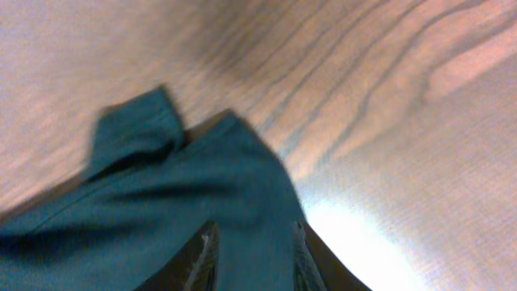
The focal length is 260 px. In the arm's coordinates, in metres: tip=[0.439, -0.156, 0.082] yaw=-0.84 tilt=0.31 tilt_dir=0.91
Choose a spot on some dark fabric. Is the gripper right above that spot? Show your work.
Dark fabric: at (92, 242)
Spot straight below the gripper: (263, 179)
Offset right in the picture ≈ -0.126 m
Offset up in the picture ≈ -0.049 m
Picture right, in the arm's axes = (cos(yaw), sin(yaw)) = (cos(-0.84), sin(-0.84)) = (0.667, -0.745)
Picture up, in the arm's axes = (-sin(yaw), cos(yaw)) = (0.745, 0.667)
Move = offset right * picture right + offset up * picture up = -0.126 * (0.667, -0.745) + (-0.049) * (0.745, 0.667) = (-0.121, 0.061) m
Goal = tip + move = (0.439, -0.156) + (-0.121, 0.061) = (0.318, -0.095) m
Distance to move = sqrt((-0.121)^2 + 0.061^2) = 0.136 m
Lined up (within 0.02 m)? 0.136 >= 0.02, so no
